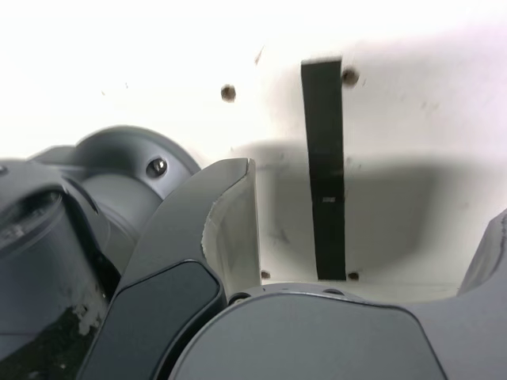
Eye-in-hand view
Measured across, the strip near 325,170 comes to 20 millimetres.
The strip near 325,170 has a depth from the camera of 183 millimetres.
